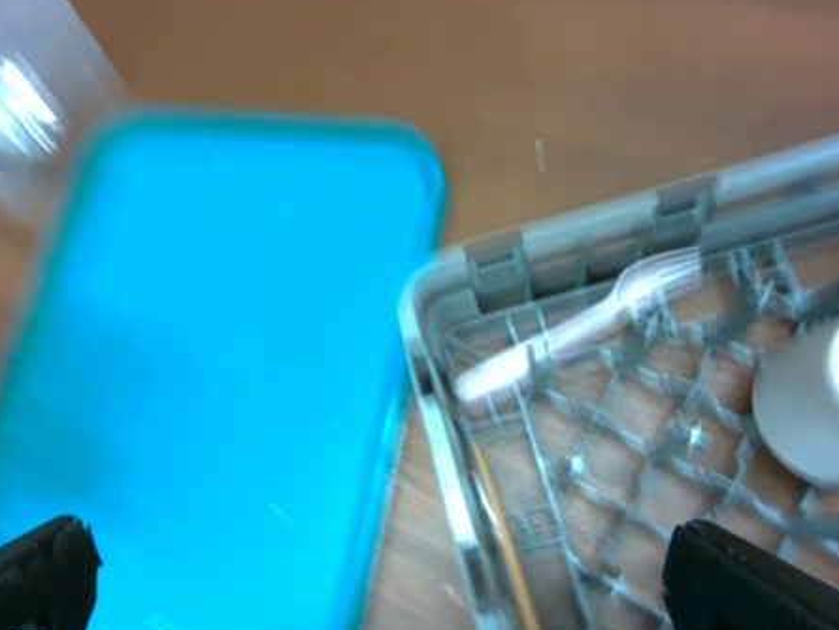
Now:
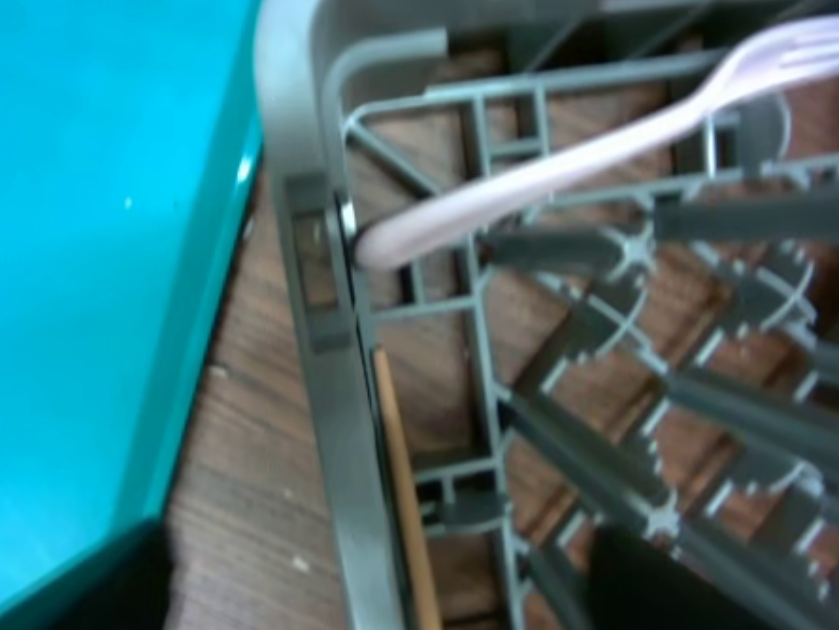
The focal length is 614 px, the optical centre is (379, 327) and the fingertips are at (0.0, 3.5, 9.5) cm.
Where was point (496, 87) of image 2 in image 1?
[515, 309]
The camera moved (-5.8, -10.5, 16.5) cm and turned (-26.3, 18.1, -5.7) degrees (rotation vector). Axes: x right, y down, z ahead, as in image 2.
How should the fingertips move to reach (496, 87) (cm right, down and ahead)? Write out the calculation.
Same point in image 1: (515, 309)
Lens distortion: small
Corrected for the turn = (515, 309) rotated by (26.3, -18.1, 5.7) degrees = (337, 8)
Disparity in x = 337 - 496 = -159 px
Pixels from centre = 337 - 379 = -42 px
Depth = (focal length × move right - pixels from centre × move ahead) / disparity = (614 × (-5.8) - (-42) × 16.5) / (-159) = (-3561.2 - (-693)) / (-159) = -2868.2 / (-159) = 18.0 cm
Right of the camera = (x - centre x) × depth / focal length = (496 - 379) × 18.0 / 614 = 3.4 cm
Down from the camera = (y - centre y) × depth / focal length = (87 - 327) × 18.0 / 614 = -7.0 cm
From the fingertips = (right, down, depth) - fingertips = (3.4, -7.0, 18.0) - (0.0, 3.5, 9.5) = (3.4, -10.5, 8.5) cm
Would the fingertips close on that exact spot? no
